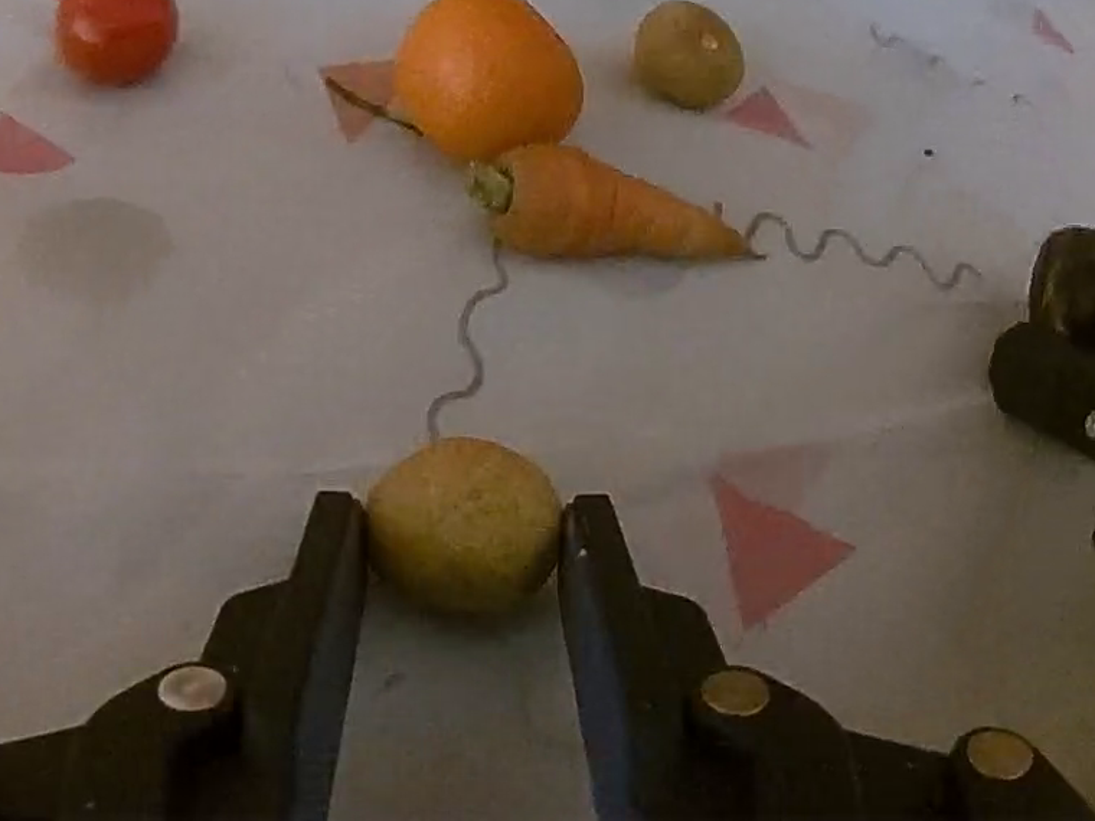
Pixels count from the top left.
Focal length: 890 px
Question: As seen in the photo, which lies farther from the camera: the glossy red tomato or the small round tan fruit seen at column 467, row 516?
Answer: glossy red tomato

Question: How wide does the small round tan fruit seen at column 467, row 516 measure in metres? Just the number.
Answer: 0.025

